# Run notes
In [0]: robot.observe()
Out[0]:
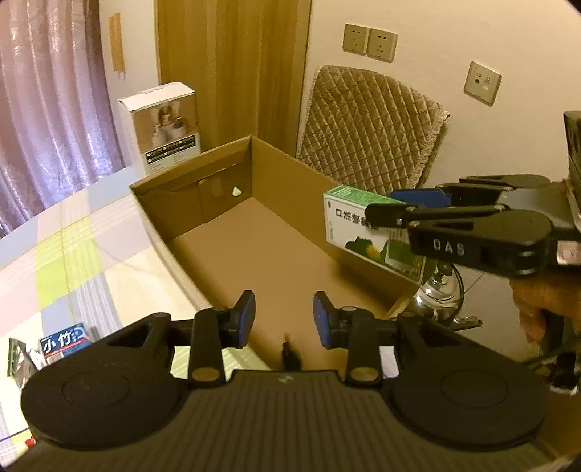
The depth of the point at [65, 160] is 100.9 cm.
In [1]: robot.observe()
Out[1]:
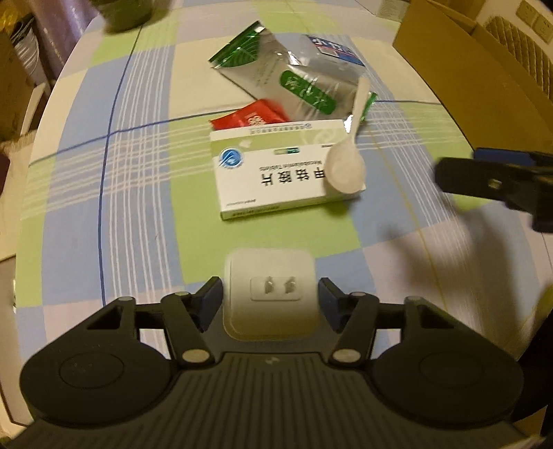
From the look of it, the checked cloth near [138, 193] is 20.6 cm from the camera.
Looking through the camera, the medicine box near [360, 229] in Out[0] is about 20.5 cm away.
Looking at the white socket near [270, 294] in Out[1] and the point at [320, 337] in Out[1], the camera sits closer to the white socket near [270, 294] in Out[1].
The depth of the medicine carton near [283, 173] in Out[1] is 19.5 cm.
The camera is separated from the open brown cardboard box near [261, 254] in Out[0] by 41.1 cm.
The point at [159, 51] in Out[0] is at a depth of 45.1 cm.
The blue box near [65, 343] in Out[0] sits 23.2 cm from the camera.
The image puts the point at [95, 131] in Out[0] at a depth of 106.0 cm.
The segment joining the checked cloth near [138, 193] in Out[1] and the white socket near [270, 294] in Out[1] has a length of 14.9 cm.
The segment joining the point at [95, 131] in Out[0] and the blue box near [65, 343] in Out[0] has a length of 125.8 cm.
